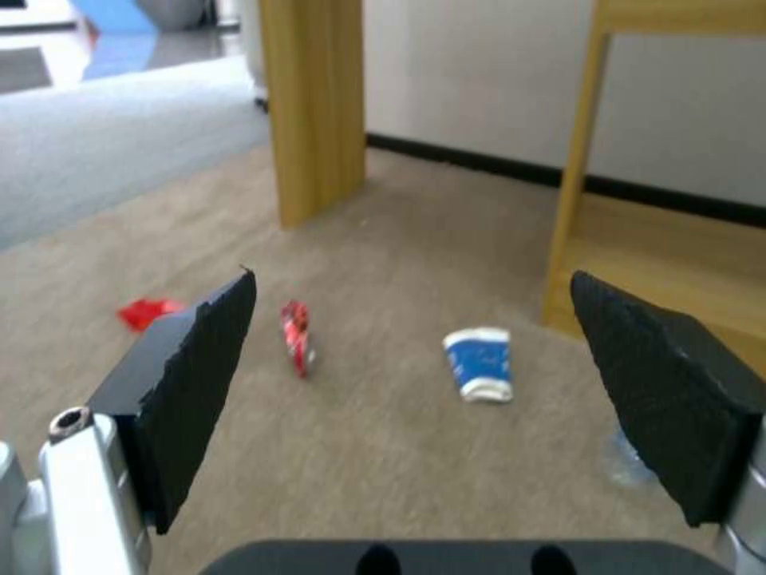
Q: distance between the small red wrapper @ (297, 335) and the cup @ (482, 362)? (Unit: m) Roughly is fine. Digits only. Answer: 0.31
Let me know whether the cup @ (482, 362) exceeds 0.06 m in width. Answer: Yep.
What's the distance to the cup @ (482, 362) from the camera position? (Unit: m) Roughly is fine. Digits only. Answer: 0.61
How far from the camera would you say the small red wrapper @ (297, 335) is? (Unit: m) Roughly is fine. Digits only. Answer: 0.66
